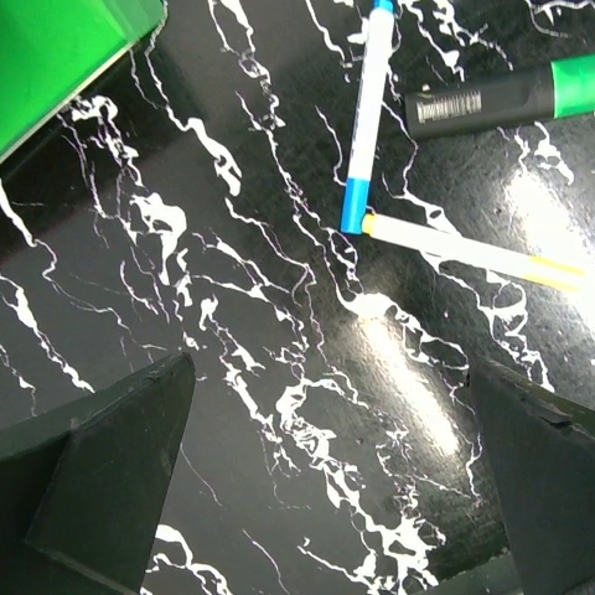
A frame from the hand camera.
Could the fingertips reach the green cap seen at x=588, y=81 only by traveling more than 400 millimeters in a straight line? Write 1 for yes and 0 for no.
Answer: 0
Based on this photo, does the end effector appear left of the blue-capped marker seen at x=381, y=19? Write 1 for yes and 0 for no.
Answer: 1
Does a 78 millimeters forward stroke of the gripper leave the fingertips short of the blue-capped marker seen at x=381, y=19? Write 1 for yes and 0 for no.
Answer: 1
